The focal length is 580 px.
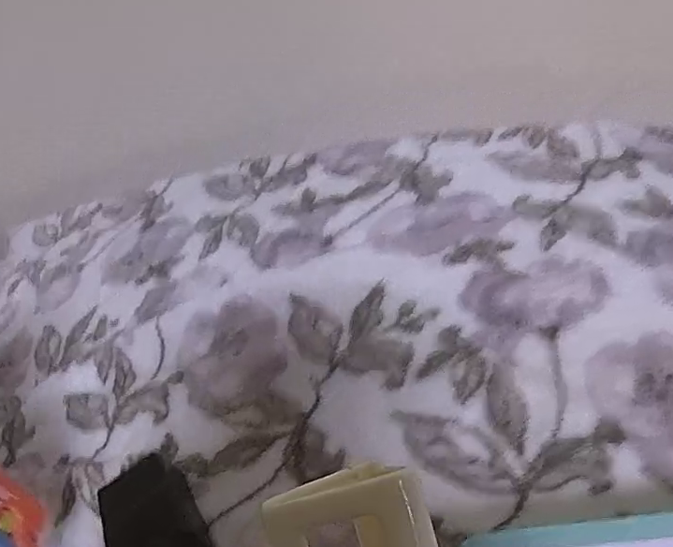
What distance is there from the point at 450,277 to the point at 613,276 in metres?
0.08

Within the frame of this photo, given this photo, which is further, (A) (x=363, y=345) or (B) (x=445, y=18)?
(B) (x=445, y=18)

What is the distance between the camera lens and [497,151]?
0.35 meters

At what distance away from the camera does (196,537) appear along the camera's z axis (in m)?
0.20

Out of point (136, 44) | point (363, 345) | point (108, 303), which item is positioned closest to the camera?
point (363, 345)

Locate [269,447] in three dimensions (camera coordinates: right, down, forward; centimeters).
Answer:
(-3.1, 7.7, 25.0)

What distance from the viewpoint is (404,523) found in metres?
0.10

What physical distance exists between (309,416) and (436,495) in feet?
0.23

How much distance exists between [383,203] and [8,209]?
17.35 inches

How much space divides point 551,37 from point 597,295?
0.19 meters

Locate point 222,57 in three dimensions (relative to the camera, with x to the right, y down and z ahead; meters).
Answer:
(-0.083, -0.165, 0.406)

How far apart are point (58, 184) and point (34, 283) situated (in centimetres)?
12.5

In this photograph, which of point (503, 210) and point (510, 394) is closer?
point (510, 394)

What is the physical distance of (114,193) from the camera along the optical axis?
502mm

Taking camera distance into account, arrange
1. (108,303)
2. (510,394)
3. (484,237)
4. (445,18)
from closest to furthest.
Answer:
1. (510,394)
2. (484,237)
3. (445,18)
4. (108,303)

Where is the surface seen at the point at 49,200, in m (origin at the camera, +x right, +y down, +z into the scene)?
(-0.290, -0.089, 0.540)

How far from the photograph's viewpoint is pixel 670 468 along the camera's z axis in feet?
0.60

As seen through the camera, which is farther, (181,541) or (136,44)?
(136,44)

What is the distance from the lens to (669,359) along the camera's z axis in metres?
0.22

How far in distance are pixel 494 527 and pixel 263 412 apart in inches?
4.79

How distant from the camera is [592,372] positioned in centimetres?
22.5

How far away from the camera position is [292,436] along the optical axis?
249 mm

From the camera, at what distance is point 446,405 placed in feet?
0.77
